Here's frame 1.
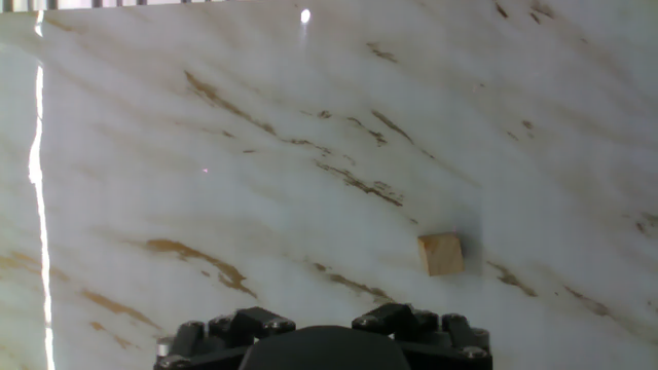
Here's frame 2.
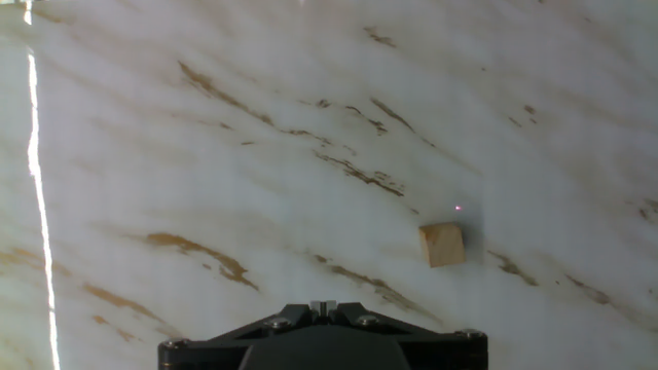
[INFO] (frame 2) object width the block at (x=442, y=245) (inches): 1.4
